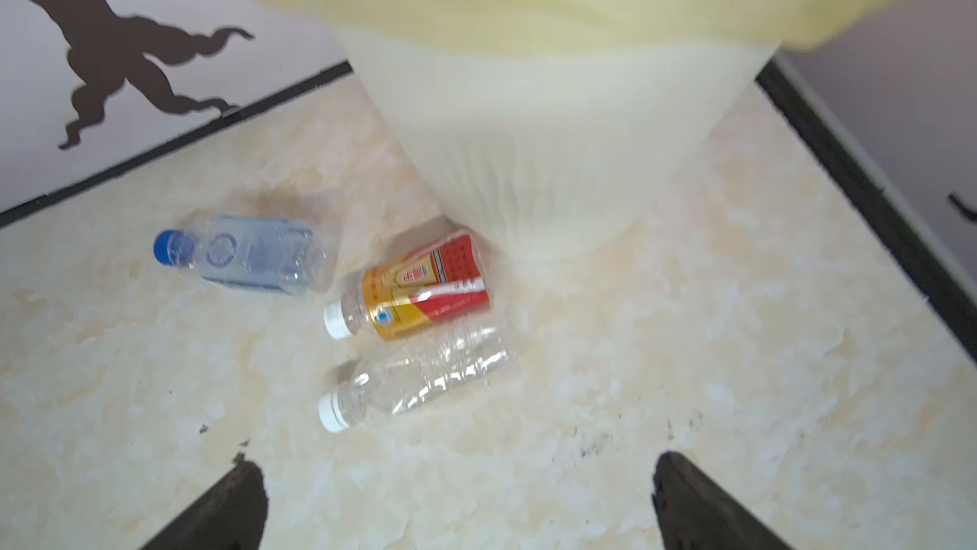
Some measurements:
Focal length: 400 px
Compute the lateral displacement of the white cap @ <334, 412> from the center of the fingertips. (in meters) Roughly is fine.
Around 0.09 meters left.

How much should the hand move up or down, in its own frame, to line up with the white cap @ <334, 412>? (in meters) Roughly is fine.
The gripper should go 0.15 meters down.

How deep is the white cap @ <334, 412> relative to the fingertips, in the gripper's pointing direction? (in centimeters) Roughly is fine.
That'd be 16 centimeters.

